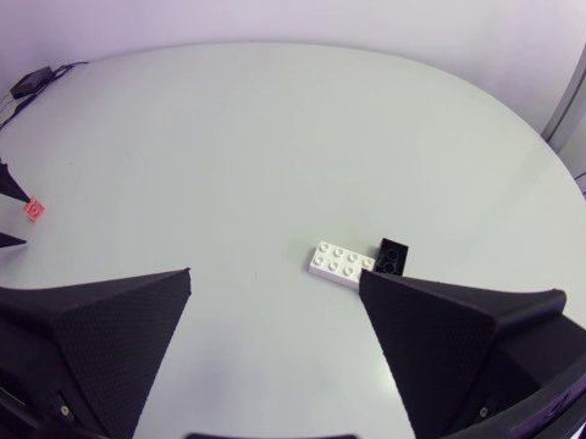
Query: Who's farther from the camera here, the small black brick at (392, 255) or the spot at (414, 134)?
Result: The spot at (414, 134).
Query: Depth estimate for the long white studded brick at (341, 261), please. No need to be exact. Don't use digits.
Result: Eleven inches.
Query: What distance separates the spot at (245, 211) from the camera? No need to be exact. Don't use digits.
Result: Thirteen inches.
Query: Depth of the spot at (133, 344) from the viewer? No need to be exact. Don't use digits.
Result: Three inches.
